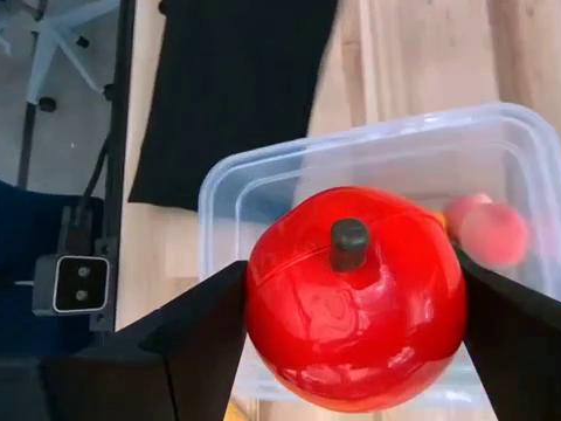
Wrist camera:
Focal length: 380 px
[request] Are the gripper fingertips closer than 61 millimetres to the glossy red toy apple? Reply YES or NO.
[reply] YES
